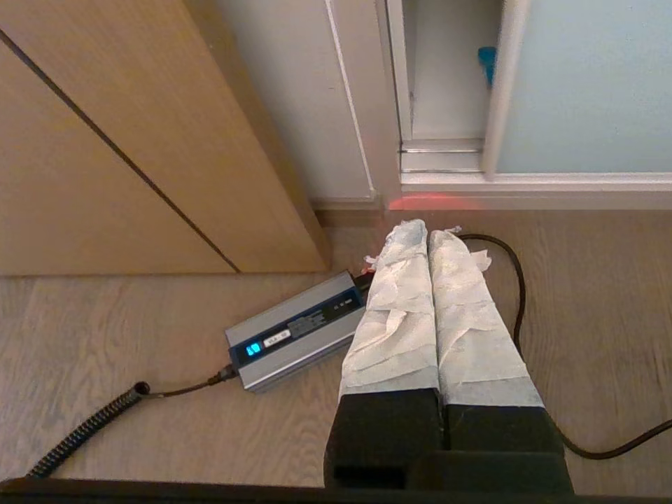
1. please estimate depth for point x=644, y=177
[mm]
702 mm
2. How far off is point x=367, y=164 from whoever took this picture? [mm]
717 mm
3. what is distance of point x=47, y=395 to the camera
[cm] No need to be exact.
82 cm
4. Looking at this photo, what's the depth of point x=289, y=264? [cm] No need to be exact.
78 cm
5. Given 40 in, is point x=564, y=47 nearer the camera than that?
Yes
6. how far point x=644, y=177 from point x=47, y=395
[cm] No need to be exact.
107 cm
